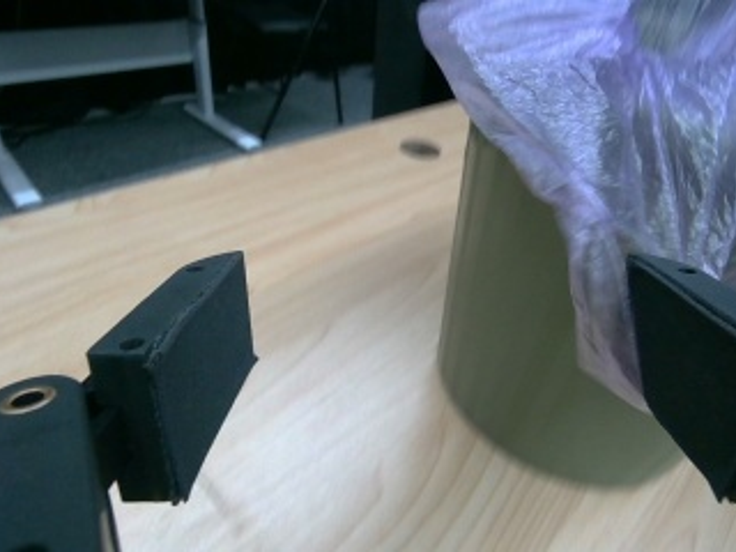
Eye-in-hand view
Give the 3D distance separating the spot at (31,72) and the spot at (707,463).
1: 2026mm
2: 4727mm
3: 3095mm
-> 1
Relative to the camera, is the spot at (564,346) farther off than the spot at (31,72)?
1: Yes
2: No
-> 2
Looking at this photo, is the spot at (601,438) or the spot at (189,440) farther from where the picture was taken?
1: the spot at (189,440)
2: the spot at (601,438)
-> 2
